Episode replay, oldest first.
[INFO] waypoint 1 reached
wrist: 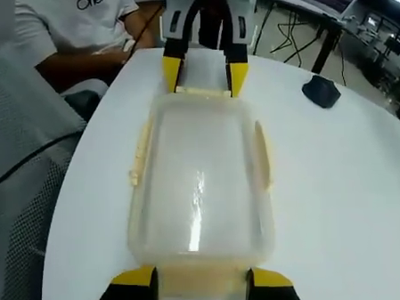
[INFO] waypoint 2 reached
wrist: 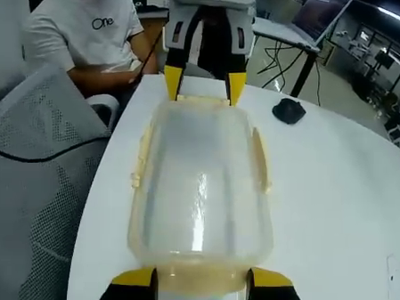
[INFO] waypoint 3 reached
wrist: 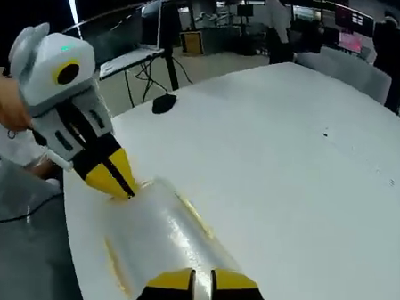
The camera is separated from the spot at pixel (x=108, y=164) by 17.5 centimeters.
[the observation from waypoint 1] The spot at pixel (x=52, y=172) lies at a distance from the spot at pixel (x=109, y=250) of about 12.0 centimeters.
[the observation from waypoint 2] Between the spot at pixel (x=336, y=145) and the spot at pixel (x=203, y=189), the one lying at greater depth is the spot at pixel (x=336, y=145).
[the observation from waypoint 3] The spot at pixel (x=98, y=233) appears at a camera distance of 25.8 centimeters.
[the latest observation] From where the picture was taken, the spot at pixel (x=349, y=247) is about 18.4 centimeters away.
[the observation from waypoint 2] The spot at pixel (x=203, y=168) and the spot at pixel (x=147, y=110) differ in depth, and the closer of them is the spot at pixel (x=203, y=168).
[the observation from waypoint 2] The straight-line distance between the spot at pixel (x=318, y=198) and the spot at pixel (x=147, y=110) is 35.6 centimeters.
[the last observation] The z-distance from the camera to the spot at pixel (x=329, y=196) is 26.2 centimeters.
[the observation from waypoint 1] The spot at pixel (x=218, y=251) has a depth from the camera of 12.7 centimeters.
